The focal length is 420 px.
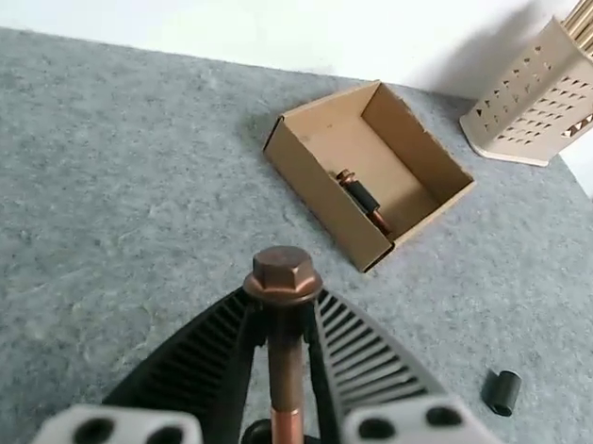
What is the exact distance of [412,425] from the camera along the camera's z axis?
0.238 ft

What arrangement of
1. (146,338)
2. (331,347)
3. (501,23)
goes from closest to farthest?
1. (331,347)
2. (146,338)
3. (501,23)

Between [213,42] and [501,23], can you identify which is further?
[501,23]

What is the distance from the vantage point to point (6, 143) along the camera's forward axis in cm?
32.1

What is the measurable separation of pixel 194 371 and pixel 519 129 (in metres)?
0.56

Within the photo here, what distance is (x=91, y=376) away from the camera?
0.26 metres

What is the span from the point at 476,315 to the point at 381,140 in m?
0.21

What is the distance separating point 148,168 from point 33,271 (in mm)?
117

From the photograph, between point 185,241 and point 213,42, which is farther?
point 213,42

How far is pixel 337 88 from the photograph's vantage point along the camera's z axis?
1.679 feet

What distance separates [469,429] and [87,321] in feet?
0.88

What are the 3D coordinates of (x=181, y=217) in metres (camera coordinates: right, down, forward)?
(-0.093, -0.004, 0.344)

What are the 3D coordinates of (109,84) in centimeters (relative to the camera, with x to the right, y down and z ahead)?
(-16.8, -12.4, 38.5)

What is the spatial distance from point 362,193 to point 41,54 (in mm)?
313

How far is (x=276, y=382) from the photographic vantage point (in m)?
0.13

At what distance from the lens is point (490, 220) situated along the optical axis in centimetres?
48.9

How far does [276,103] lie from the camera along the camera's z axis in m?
0.46

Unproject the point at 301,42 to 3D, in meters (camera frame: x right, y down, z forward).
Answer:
(0.005, -0.201, 0.480)

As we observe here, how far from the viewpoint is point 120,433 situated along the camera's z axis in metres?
0.07

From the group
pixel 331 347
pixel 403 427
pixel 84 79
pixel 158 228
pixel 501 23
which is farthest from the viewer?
pixel 501 23

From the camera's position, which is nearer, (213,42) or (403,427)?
(403,427)

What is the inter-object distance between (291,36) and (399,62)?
0.16 metres

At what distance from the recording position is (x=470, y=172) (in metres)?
0.52
